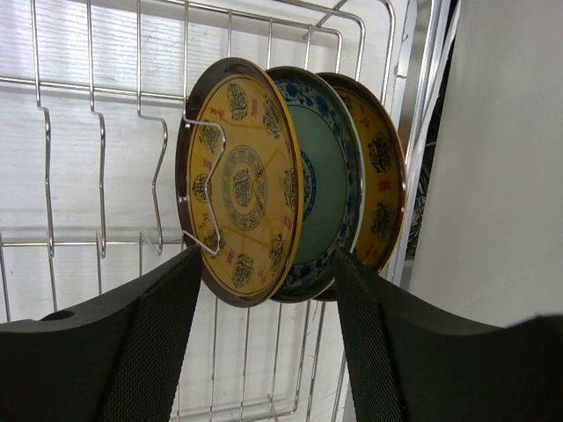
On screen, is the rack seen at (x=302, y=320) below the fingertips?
yes
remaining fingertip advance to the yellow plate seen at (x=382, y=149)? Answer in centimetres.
7.3
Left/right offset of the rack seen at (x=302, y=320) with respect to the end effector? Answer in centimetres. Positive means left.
-2.7
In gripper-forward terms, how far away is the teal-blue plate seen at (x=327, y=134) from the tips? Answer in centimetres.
8.3
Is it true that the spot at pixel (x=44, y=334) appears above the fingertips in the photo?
no
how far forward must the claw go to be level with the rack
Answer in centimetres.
6.1
